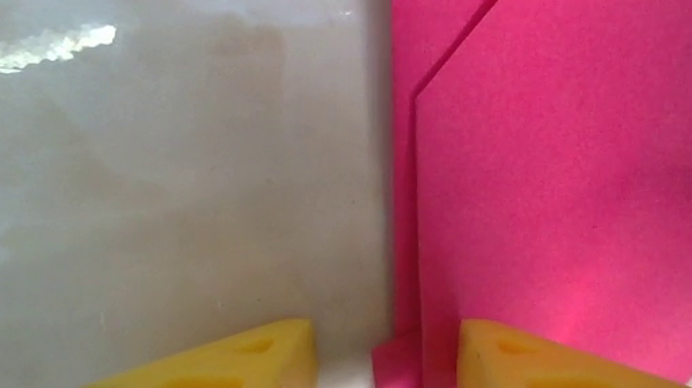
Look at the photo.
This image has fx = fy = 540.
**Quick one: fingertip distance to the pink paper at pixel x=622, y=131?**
56 mm

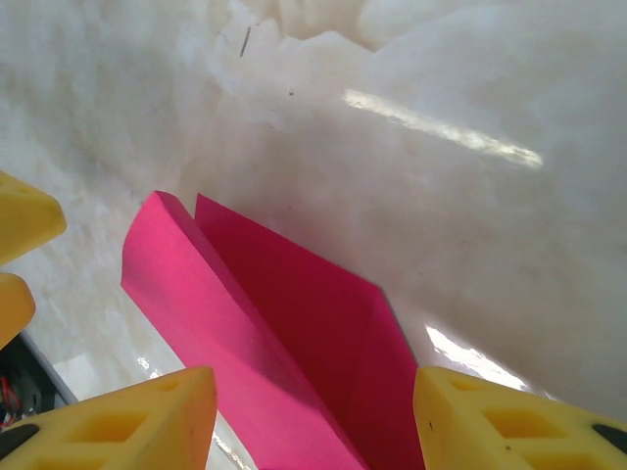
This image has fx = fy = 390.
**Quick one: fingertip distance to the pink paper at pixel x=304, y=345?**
44 mm

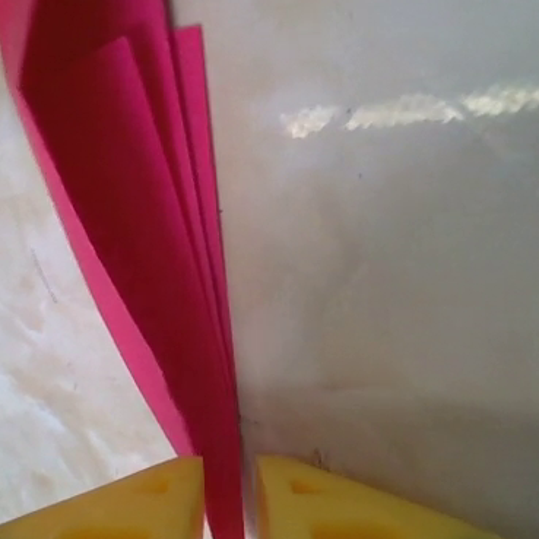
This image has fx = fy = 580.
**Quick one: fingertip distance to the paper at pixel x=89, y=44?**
74 mm

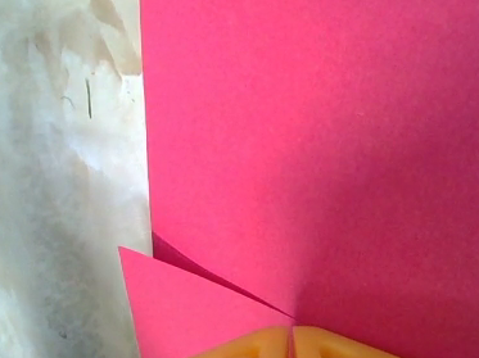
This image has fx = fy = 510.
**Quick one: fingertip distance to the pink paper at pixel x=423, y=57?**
58 mm

